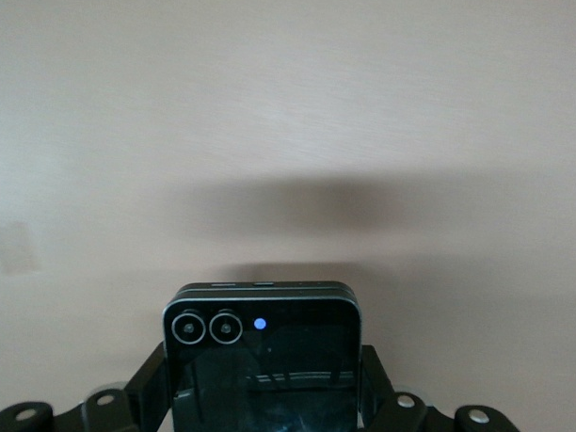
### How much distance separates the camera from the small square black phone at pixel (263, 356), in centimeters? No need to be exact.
about 13 cm

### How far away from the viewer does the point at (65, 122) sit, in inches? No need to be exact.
about 8 in

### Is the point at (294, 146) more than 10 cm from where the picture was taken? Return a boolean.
true

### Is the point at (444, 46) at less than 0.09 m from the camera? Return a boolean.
false

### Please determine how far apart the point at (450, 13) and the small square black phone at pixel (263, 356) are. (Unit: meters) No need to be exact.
about 0.17 m

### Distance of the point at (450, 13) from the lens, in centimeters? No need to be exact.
about 17 cm

